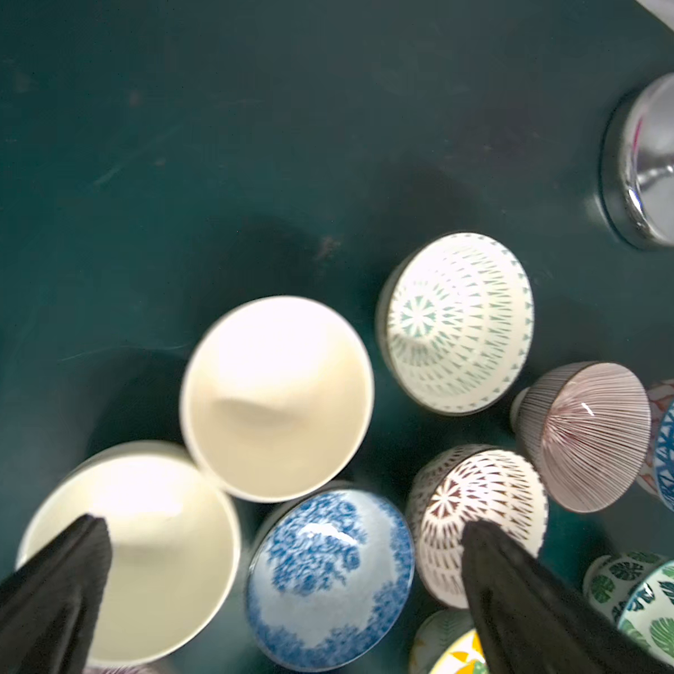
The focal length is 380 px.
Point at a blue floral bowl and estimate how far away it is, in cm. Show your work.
Position in the image: (333, 558)
Edge pixels: (275, 525), (384, 634)
Size in pixels = sqrt((384 - 275)^2 + (634 - 525)^2) = 154 px
Actual size ≈ 11.0 cm
Depth = focal length * actual size / size in pixels = 380 * 11.0 / 154 = 27.1 cm
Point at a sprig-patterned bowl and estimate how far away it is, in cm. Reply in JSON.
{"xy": [659, 583], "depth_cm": 36.5}
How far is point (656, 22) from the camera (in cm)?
33.9
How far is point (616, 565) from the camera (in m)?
0.361
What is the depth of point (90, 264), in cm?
24.6
